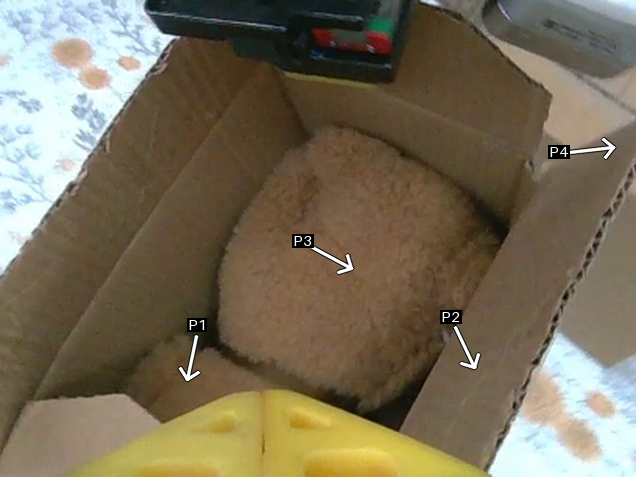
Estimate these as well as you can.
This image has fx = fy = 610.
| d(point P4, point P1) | 21 cm |
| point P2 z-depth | 22 cm |
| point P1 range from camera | 30 cm |
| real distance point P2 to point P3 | 9 cm |
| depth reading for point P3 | 29 cm |
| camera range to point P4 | 21 cm |
